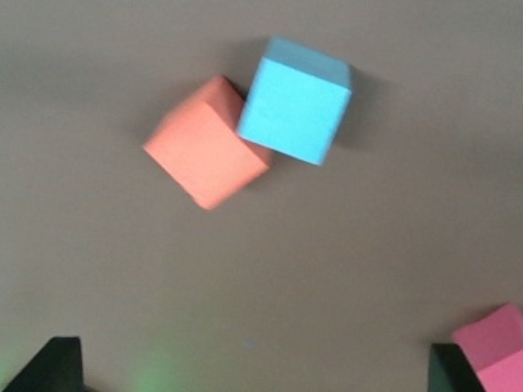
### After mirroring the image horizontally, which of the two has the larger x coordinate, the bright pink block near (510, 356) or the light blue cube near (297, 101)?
the light blue cube

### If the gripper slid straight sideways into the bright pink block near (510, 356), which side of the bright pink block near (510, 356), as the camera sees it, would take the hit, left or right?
left

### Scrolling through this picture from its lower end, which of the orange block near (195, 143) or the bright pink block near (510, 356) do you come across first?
the bright pink block

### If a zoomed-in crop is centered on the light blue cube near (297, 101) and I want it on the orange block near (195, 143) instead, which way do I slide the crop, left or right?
left

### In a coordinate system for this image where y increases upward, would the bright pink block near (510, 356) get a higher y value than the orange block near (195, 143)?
no

